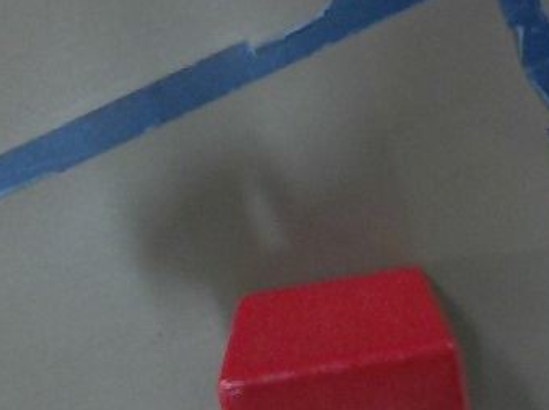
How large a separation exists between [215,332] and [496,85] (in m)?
0.097

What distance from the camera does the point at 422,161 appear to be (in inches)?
7.43

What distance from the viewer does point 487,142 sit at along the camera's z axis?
7.35 inches

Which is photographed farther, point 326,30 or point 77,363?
point 77,363

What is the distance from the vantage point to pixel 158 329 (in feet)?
0.665

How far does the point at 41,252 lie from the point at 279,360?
2.97 inches

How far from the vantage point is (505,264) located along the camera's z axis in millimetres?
194

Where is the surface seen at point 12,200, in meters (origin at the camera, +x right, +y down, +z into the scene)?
(-0.065, -0.001, 0.196)

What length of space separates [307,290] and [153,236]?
4.1 cm

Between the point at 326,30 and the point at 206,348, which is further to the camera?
the point at 206,348

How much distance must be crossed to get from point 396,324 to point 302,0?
0.261 ft

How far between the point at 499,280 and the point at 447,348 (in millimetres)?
52

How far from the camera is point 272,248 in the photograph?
0.196 m

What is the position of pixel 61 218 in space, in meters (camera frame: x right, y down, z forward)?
(-0.054, 0.004, 0.196)

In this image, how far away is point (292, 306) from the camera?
0.604ft

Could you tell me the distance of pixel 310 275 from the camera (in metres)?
0.197

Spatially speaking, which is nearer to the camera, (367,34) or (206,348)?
(367,34)

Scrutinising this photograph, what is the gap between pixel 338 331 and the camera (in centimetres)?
16.6

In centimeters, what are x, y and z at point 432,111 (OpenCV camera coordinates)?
(3.9, -2.3, 18.6)

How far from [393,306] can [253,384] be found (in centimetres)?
4.0

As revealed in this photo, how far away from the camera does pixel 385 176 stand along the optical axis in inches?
7.49
